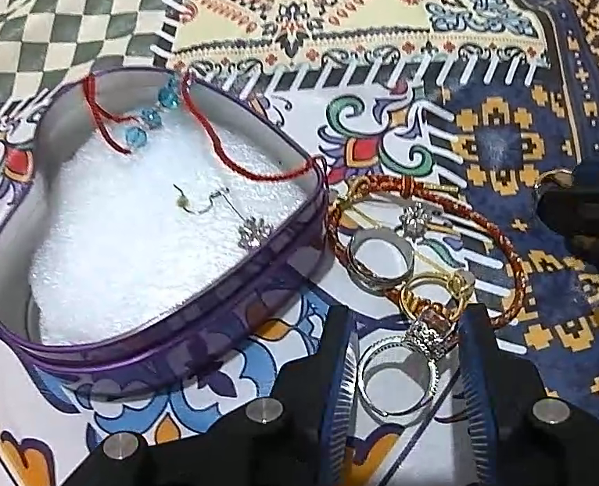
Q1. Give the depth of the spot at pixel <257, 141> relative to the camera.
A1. 14.5 centimeters

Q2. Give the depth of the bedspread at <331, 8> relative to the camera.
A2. 19.2 centimeters

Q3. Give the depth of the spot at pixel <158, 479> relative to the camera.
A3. 7.5 centimeters

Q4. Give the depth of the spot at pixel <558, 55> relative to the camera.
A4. 18.7 centimeters

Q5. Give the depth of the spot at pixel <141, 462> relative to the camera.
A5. 7.5 centimeters

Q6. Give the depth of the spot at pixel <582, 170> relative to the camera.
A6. 16.9 centimeters

